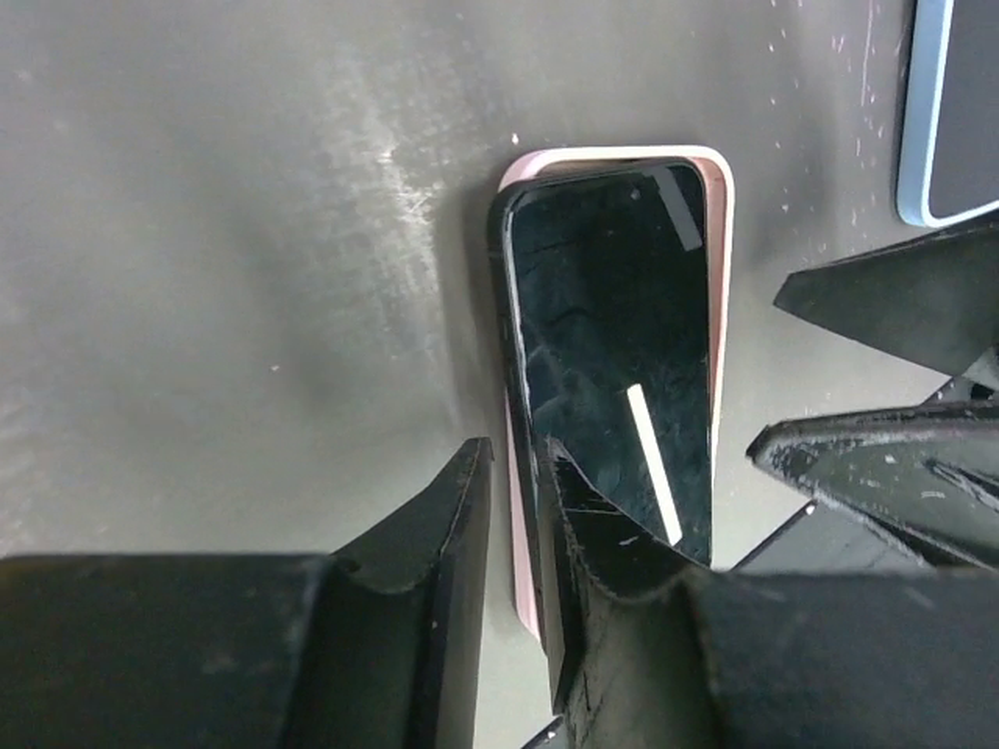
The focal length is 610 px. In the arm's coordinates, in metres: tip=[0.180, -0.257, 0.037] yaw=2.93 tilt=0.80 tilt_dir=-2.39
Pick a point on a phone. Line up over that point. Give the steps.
Phone: at (573, 233)
Spot straight below the gripper: (466, 425)
Error right in the image ≈ 0.022 m
Error up in the image ≈ 0.052 m
Image right, in the arm's axes = (cos(yaw), sin(yaw)) = (cos(2.93), sin(2.93)) = (-0.978, 0.210)
Image up, in the arm's axes = (-sin(yaw), cos(yaw)) = (-0.210, -0.978)
Move = error right × image right + error up × image up = 0.022 × (-0.978, 0.210) + 0.052 × (-0.210, -0.978) = (-0.032, -0.046) m
Goal = tip + move = (0.180, -0.257) + (-0.032, -0.046) = (0.148, -0.303) m
Distance to move = √((-0.032)² + (-0.046)²) = 0.056 m
Already lined up (within 0.02 m)? 0.056 ≥ 0.02, so no
